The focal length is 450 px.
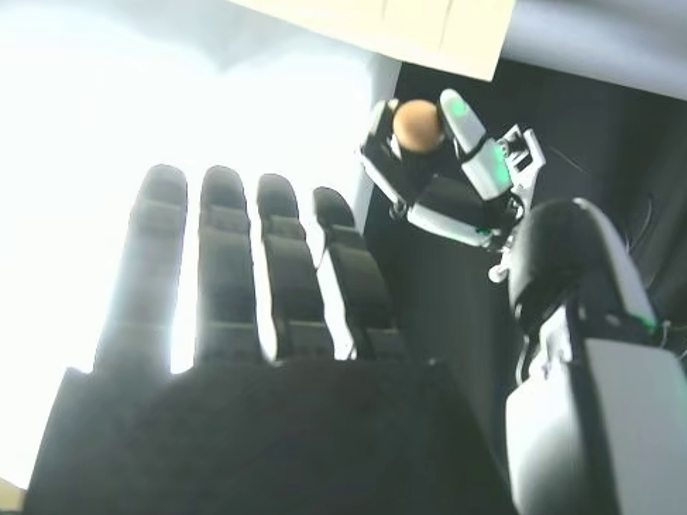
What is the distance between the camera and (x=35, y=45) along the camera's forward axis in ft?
1.285

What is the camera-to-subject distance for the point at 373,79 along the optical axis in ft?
2.503

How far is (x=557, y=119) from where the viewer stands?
2.546 ft

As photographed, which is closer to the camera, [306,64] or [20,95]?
[20,95]

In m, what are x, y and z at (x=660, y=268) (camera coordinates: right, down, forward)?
(0.539, 0.016, 0.716)

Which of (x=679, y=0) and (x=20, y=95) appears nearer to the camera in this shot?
(x=679, y=0)

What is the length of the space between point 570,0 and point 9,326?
58.8cm

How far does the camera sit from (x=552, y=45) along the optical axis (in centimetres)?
57.0

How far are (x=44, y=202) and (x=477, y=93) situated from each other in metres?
0.710

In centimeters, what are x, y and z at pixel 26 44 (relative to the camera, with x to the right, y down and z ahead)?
(-25.7, -17.3, 38.6)

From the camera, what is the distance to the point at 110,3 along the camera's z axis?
42.2cm

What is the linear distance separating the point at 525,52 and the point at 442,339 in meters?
0.515

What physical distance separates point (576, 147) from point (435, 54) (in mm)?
528

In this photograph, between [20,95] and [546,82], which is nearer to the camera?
[20,95]

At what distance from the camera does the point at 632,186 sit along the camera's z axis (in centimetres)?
72.4

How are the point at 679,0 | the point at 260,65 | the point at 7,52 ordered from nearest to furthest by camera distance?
the point at 679,0 < the point at 7,52 < the point at 260,65

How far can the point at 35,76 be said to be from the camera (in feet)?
1.314

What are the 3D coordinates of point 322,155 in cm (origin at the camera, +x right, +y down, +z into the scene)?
(-3.3, -16.1, 74.5)

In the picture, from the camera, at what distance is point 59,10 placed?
395mm

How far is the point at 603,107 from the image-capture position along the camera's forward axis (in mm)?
732

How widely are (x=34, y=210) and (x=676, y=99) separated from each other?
0.857 m

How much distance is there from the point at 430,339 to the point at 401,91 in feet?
1.547

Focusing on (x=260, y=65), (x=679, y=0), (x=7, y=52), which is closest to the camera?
(x=679, y=0)
